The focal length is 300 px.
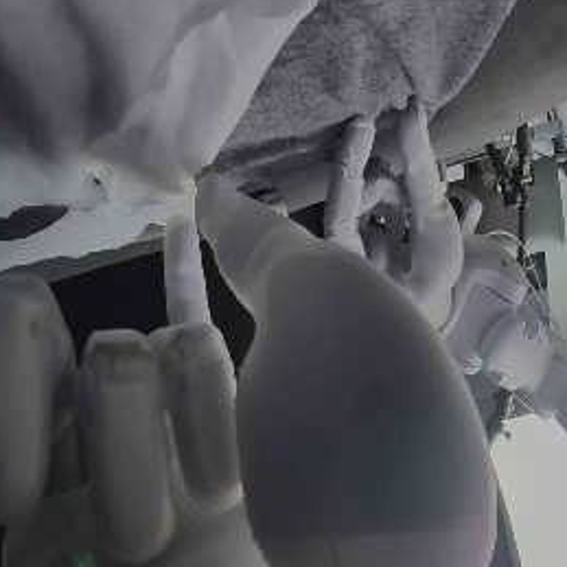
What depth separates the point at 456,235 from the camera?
0.204m

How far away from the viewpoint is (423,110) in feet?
0.526

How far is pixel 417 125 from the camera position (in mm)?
161

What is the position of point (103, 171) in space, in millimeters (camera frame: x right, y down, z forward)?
(-71, -37, 101)

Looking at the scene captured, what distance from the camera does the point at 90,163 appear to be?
9.1 centimetres

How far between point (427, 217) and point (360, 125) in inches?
3.05

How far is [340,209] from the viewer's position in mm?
190

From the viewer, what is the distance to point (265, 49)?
6.9 cm

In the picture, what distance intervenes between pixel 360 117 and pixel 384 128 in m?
0.055

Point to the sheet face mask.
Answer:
[60,20]

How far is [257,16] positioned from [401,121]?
0.133 m

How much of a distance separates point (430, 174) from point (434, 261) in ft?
0.188

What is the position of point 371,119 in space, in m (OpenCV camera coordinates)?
(0.052, -0.076, 0.160)

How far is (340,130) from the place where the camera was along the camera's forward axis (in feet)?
0.589

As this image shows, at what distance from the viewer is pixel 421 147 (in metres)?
0.168
